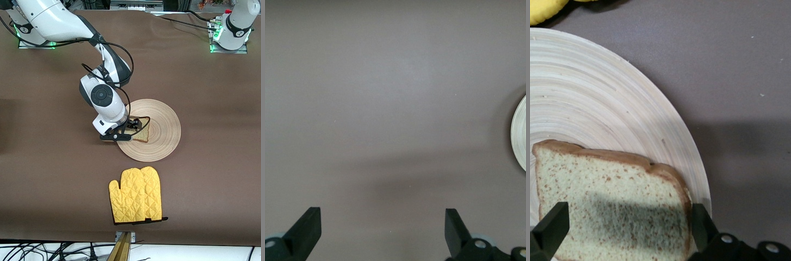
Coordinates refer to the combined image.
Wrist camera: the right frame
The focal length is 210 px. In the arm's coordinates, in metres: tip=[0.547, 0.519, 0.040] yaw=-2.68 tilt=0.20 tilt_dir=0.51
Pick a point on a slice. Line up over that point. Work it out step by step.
Slice: at (612, 198)
Spot straight below the gripper: (632, 208)
Error right in the image: about -0.016 m
Error up in the image: about 0.007 m
Image right, in the arm's axes = (cos(yaw), sin(yaw)) = (cos(-2.68), sin(-2.68)) = (-0.895, -0.445)
Image up, in the arm's axes = (-sin(yaw), cos(yaw)) = (0.445, -0.895)
Move = error right * image right + error up * image up = -0.016 * (-0.895, -0.445) + 0.007 * (0.445, -0.895) = (0.017, 0.001) m
New position = tip + move = (0.547, 0.519) + (0.017, 0.001) = (0.564, 0.520) m
Length of the move = sqrt(0.017^2 + 0.001^2) = 0.017 m
Lined up already (within 0.02 m)? 0.017 < 0.02, so yes
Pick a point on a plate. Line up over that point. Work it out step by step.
Plate: at (552, 108)
Spot straight below the gripper: (632, 208)
Error right in the image: about -0.077 m
Error up in the image: about 0.077 m
Image right, in the arm's axes = (cos(yaw), sin(yaw)) = (cos(-2.68), sin(-2.68)) = (-0.895, -0.445)
Image up, in the arm's axes = (-sin(yaw), cos(yaw)) = (0.445, -0.895)
Move = error right * image right + error up * image up = -0.077 * (-0.895, -0.445) + 0.077 * (0.445, -0.895) = (0.103, -0.035) m
New position = tip + move = (0.547, 0.519) + (0.103, -0.035) = (0.650, 0.484) m
Length of the move = sqrt(0.103^2 + (-0.035)^2) = 0.109 m
Lined up already (within 0.02 m)? 0.109 >= 0.02, so no
